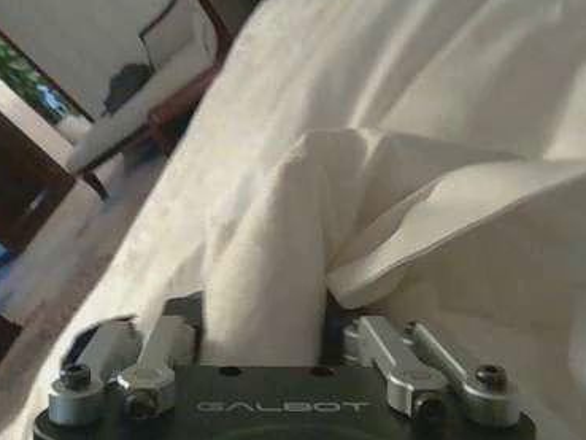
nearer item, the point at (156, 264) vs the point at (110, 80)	The point at (156, 264)
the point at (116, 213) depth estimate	3.72 m
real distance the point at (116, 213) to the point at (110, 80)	1.10 m
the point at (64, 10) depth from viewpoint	4.03 m
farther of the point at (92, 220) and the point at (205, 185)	The point at (92, 220)
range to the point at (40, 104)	5.54 m
